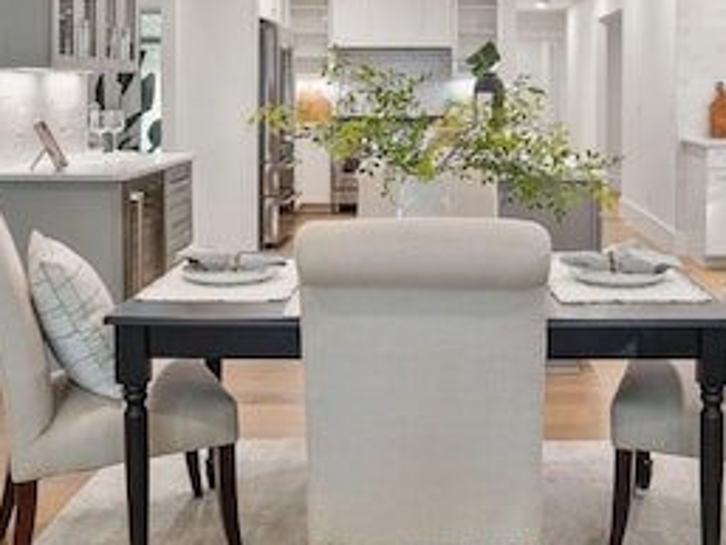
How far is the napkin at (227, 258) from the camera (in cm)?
309.6
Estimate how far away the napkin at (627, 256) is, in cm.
307.2
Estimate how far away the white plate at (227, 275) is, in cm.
294.9
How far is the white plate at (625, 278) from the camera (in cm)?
290.8
